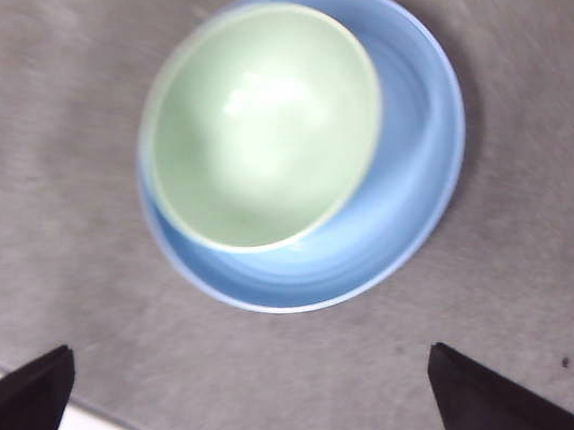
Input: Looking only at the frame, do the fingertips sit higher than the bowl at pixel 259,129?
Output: no
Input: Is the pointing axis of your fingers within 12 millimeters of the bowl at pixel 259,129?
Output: no
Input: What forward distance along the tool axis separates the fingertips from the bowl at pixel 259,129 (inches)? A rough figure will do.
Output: 9
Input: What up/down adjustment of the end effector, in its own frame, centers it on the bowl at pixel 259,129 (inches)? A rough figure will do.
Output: 1 up
